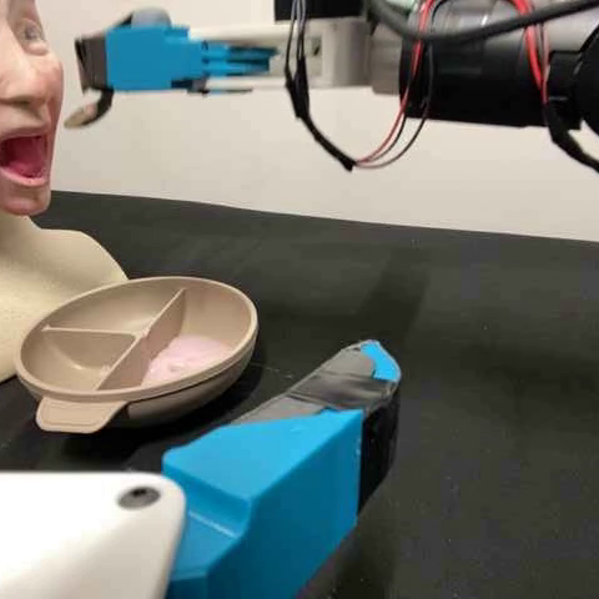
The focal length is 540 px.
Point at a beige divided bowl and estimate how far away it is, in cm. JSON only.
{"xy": [82, 361], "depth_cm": 41.6}
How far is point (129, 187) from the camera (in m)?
0.775
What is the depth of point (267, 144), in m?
0.677
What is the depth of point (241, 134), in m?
0.684
